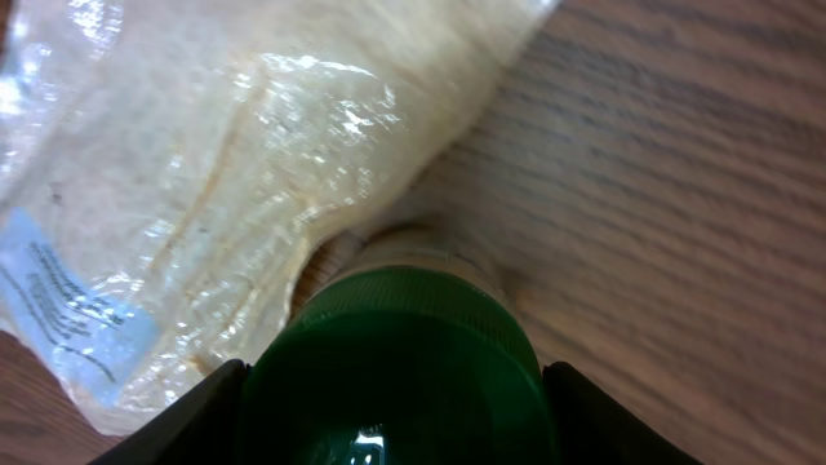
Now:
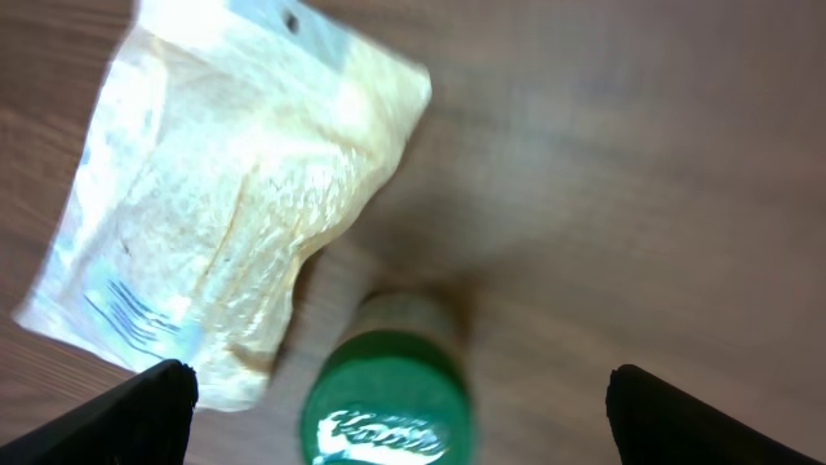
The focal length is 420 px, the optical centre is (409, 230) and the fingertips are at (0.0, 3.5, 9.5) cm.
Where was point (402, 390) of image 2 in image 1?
out of view
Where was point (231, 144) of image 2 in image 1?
[223, 51]
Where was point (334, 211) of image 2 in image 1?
[370, 175]
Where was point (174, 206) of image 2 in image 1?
[133, 141]
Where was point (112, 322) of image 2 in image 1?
[28, 300]
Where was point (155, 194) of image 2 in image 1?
[106, 121]
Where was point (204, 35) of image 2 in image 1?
out of view
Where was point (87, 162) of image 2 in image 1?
[13, 63]
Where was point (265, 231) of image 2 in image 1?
[262, 194]
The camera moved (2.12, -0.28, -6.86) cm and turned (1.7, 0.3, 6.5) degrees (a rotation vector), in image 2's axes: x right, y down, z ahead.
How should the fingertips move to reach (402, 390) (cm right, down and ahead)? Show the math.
Same point in image 1: out of view, so can't triangulate
Estimated depth ≈ 14.4 cm
Right of the camera = (x - centre x) × depth / focal length = (402 - 409) × 14.4 / 420 = -0.2 cm
Down from the camera = (y - centre y) × depth / focal length = (390 - 230) × 14.4 / 420 = 5.5 cm
Offset = (right, down, depth) - fingertips = (-0.2, 5.5, 14.4) - (0.0, 3.5, 9.5) = (-0.2, 2.0, 4.9) cm
Is that point where the fingertips would close? no
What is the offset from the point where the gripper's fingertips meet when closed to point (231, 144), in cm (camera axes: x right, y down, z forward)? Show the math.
Same point in image 1: (223, 51)
Lens distortion: small
With the camera's turn undone = (223, 51) rotated by (-1.7, -0.3, -6.5) degrees = (204, 87)
Parallax in y = 87 - 144 = -57 px
Pixels from centre = 87 - 230 = -143 px
Depth = (focal length × move down - pixels from centre × move ahead) / parallax = (420 × (-0.28) - (-143) × (-6.86)) / (-57) = (-117.6 - 980.98) / (-57) = -1098.58 / (-57) = 19.3 cm
Right of the camera = (x - centre x) × depth / focal length = (231 - 409) × 19.3 / 420 = -8.2 cm
Down from the camera = (y - centre y) × depth / focal length = (144 - 230) × 19.3 / 420 = -4.0 cm
Offset = (right, down, depth) - fingertips = (-8.2, -4.0, 19.3) - (0.0, 3.5, 9.5) = (-8.2, -7.5, 9.8) cm
Is that point where the fingertips would close? no
